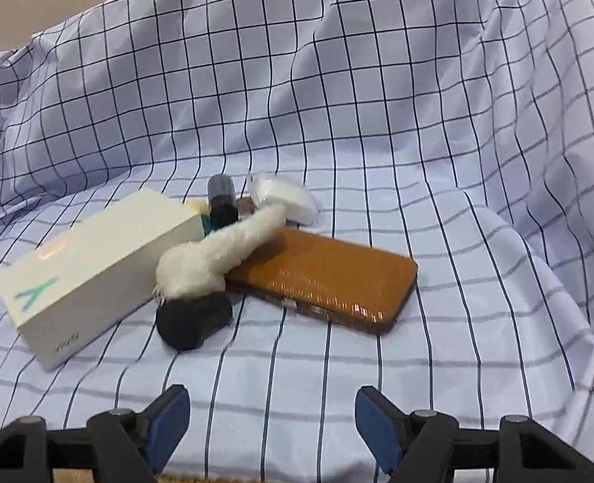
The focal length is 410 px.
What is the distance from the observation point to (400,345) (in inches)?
10.47

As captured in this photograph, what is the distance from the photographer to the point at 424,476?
6.2 centimetres

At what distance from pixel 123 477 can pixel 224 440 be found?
184mm

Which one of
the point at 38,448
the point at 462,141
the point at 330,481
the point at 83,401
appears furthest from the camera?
the point at 462,141

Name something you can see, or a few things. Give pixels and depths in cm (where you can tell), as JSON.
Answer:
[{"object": "white plastic-wrapped packet", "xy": [284, 198]}, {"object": "dark small bottle", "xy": [221, 198], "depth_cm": 38.1}]

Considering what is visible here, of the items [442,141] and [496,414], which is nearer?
[496,414]

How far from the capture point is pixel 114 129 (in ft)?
1.617

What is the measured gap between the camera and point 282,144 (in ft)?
1.643

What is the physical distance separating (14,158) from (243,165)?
323 mm

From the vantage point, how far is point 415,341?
0.267 meters

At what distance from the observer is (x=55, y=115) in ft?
1.475

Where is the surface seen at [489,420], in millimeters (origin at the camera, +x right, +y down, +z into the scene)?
(123, 108, 223)

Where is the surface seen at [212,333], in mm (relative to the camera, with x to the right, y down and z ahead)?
(-62, 66, 295)

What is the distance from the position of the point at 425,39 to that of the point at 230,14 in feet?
0.733

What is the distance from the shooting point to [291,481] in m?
0.210

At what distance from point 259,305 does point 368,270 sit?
0.289 feet

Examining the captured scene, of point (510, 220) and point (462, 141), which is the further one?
point (462, 141)

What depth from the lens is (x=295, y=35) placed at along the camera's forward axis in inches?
17.72
